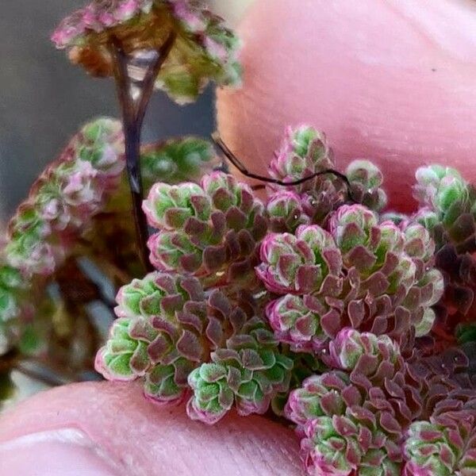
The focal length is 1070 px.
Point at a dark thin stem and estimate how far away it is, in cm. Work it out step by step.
Position in the image: (135, 130)
Edges: (118, 44), (144, 266)
Apparent span = √((144 − 118)² + (266 − 44)²) = 224 px
Real span ≈ 1.0 cm
Distance = focal length × real span ÷ apparent span = 1070 × 1.0 ÷ 224 = 4.8 cm
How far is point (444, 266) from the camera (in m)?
0.046
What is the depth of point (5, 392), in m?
0.054
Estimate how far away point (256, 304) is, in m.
0.042
